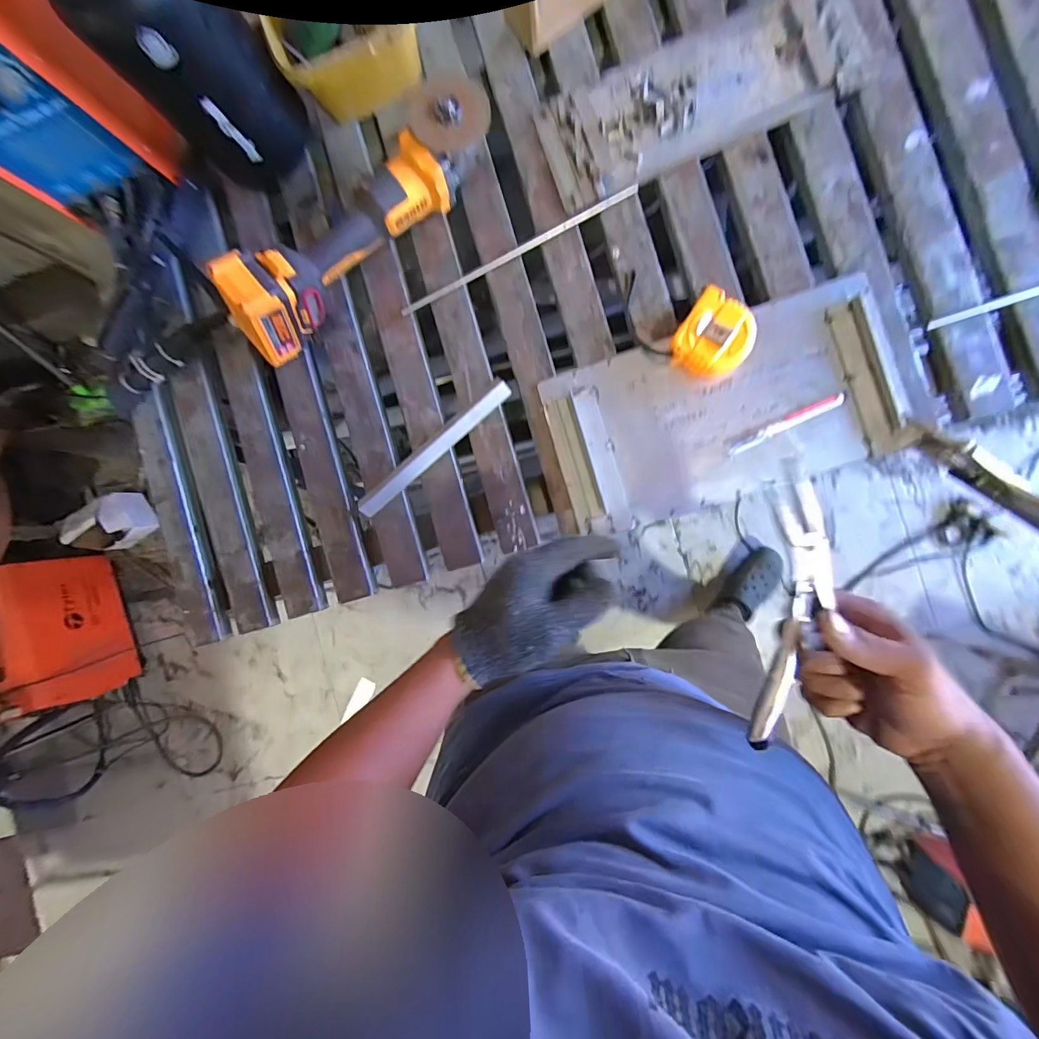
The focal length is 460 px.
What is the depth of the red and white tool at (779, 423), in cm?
51.7
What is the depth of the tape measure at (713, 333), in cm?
51.3
